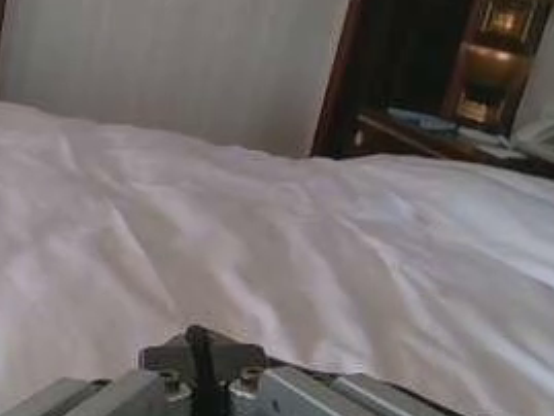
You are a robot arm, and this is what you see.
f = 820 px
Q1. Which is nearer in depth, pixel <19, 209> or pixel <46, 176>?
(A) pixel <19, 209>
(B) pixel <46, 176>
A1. A

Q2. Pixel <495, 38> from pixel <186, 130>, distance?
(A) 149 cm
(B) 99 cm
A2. A

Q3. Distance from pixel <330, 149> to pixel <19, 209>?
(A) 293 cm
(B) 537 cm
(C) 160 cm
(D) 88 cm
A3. A

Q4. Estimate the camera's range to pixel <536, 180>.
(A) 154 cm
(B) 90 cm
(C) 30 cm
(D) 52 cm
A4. A

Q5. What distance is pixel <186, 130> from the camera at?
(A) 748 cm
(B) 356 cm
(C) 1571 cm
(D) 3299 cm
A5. B

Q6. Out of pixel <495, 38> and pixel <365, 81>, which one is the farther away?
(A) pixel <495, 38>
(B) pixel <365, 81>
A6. B

